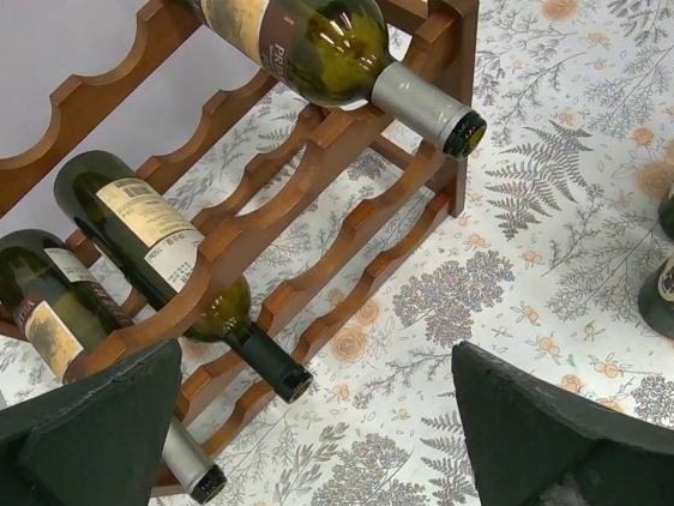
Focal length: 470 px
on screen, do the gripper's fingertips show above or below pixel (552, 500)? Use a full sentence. In the shot, the gripper's fingertips are above pixel (552, 500).
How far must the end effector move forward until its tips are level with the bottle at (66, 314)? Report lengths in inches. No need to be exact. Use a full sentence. Along where the gripper points, the separation between its tips and the bottle at (66, 314) is 6 inches.
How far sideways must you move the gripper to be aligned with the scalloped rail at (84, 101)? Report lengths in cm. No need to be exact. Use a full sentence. The off-center distance of the scalloped rail at (84, 101) from the gripper centerline is 19 centimeters to the left.
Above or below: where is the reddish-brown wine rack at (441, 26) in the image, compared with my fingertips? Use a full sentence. In the image, the reddish-brown wine rack at (441, 26) is above the fingertips.
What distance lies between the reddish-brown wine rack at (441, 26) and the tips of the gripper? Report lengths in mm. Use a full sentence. The reddish-brown wine rack at (441, 26) is located 245 millimeters from the end effector's fingertips.
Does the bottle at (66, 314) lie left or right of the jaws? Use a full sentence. To reach the bottle at (66, 314), the hand has to go left.
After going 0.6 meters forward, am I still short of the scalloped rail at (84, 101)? no
